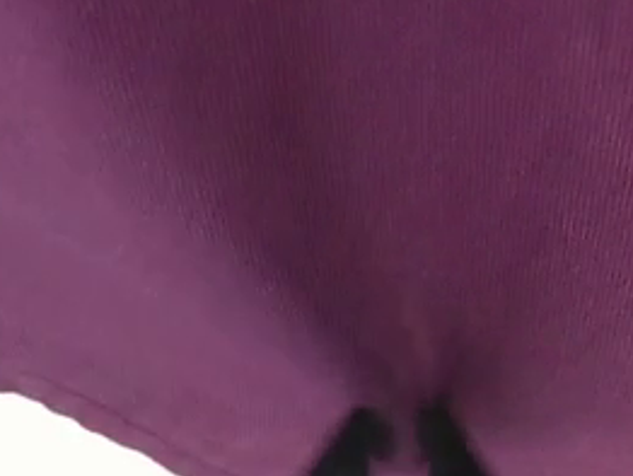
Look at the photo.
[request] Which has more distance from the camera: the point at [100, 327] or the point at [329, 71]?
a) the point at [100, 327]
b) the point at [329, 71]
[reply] a
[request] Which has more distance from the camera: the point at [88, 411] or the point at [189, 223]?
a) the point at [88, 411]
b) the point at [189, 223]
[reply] a
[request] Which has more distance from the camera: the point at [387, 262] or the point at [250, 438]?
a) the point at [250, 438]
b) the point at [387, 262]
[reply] a
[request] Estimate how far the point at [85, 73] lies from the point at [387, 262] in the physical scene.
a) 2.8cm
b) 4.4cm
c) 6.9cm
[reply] b
